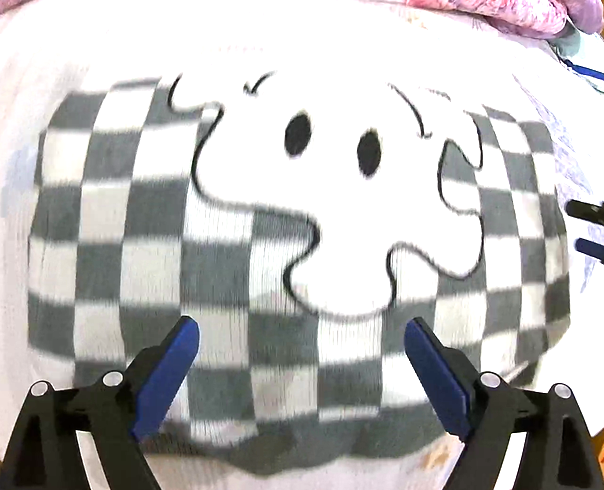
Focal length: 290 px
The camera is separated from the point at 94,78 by 235 millimetres.
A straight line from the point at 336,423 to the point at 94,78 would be 449 millimetres long.
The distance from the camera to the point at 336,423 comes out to 214 millimetres.
